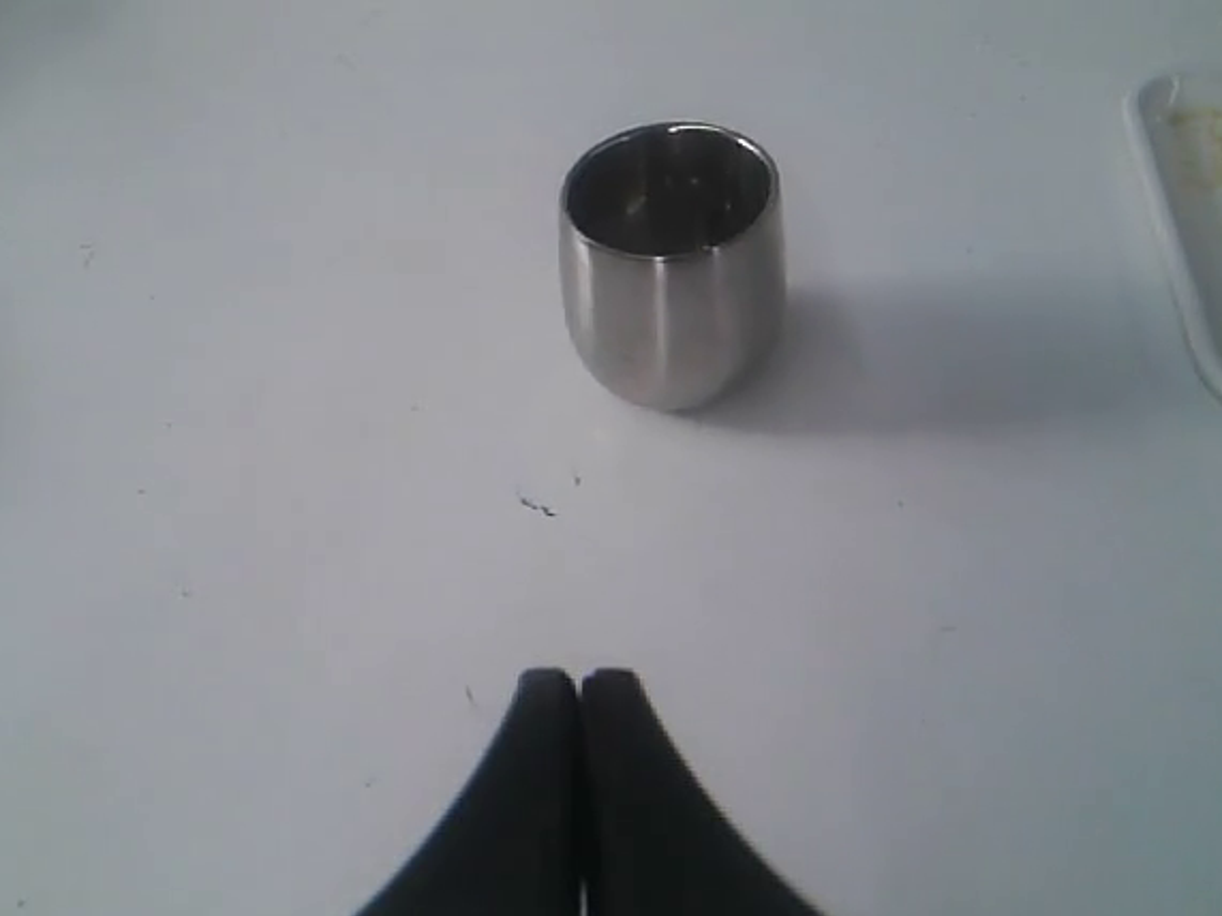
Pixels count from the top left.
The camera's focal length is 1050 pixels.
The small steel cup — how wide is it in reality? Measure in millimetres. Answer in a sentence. It's about 68mm across.
